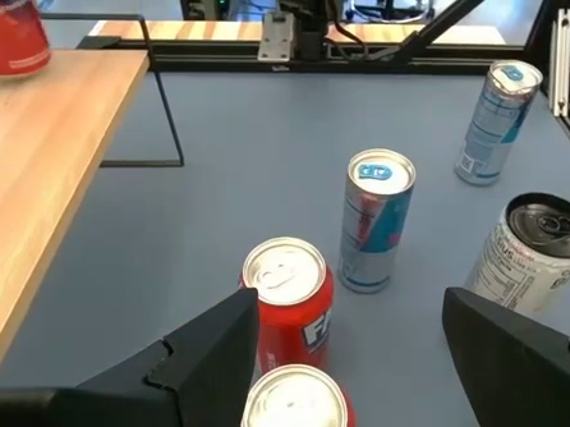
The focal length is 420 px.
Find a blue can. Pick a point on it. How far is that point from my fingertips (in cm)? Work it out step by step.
Where the fingertips would meet: at (351, 305), depth ≈ 11.0 cm
Blue can: at (515, 77), depth ≈ 42.1 cm
Ahead = object depth − fingertip depth = 42.1 − 11.0 = 31.1 cm
Right of the fingertips ≈ 19.7 cm
Down from the fingertips ≈ -17.8 cm
Straight-line distance = √(ahead² + right² + down²) = √(31.1² + 19.7² + (-17.8)²) = 40.9 cm
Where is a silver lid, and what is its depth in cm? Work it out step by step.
Pixel: (381, 170)
Edges: (348, 171), (414, 171)
Apparent size = 414 − 348 = 66 px
Real size ≈ 5.0 cm
Distance = focal length × real size / apparent size = 420 × 5.0 / 66 = 31.8 cm
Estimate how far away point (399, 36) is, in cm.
74.8
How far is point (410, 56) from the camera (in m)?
0.680
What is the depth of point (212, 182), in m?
0.502
